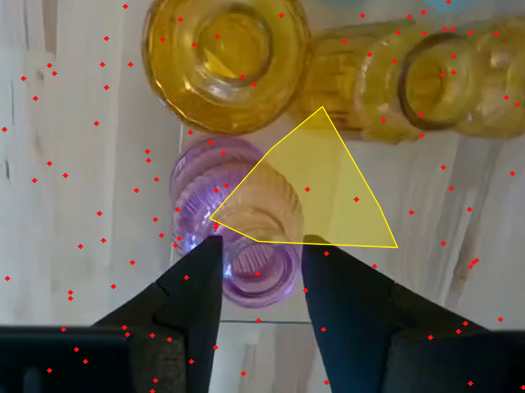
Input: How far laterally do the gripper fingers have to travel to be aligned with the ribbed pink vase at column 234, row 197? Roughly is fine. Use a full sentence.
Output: The left/right displacement of the ribbed pink vase at column 234, row 197 relative to the tool tip is 1 cm to the left.
